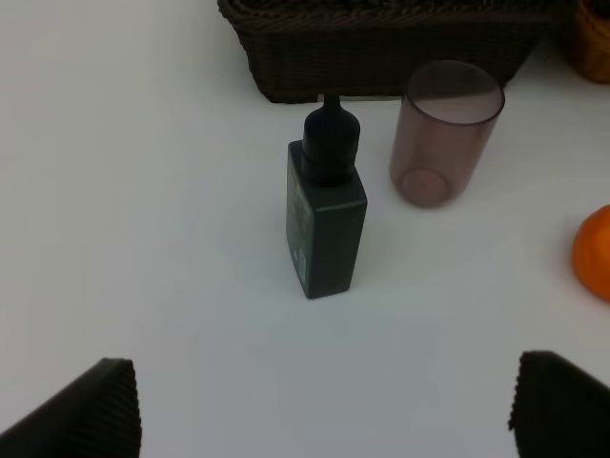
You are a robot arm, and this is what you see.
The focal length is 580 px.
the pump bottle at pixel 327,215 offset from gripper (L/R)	right: 0.8 centimetres
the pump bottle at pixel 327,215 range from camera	33.5 centimetres
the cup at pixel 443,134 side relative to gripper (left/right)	right
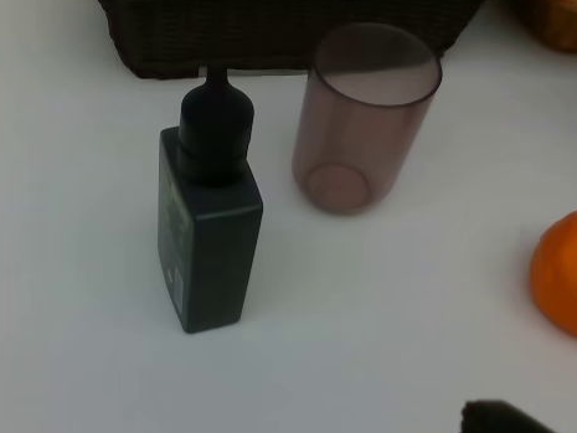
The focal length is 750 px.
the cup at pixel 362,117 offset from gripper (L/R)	right: 8.8 centimetres
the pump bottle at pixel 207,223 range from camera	33.5 centimetres
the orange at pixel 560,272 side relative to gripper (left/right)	right
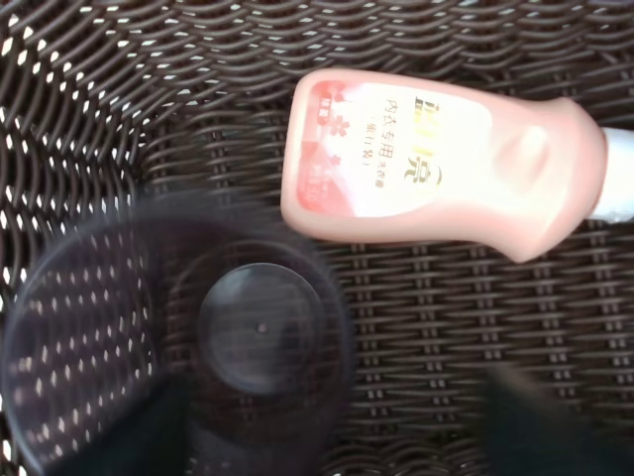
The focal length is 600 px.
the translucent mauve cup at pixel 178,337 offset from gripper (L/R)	left: 5.4 centimetres
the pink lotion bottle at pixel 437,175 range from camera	17.1 centimetres
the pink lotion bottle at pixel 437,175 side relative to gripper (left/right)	right
